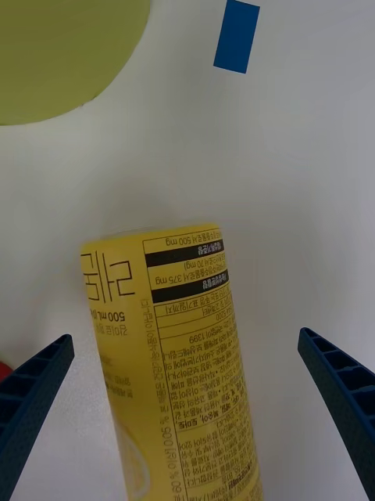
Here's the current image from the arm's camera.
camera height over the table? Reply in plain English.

It's 6.9in up.

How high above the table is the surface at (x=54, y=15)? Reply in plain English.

It's 2.7in up.

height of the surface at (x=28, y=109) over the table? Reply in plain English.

Its height is 0.7in.

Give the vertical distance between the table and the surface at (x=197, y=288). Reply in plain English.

It's 2.4in up.

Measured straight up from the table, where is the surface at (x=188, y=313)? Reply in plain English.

It's 2.5in up.

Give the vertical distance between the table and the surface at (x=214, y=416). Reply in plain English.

It's 2.4in up.

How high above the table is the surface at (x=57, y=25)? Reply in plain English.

It's 2.5in up.

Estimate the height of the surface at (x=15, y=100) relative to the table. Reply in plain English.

It's 1.2in up.

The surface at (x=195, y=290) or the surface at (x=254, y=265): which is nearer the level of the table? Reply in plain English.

The surface at (x=254, y=265) is lower.

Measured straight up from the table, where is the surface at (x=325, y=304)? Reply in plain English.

It's 0.0in up.

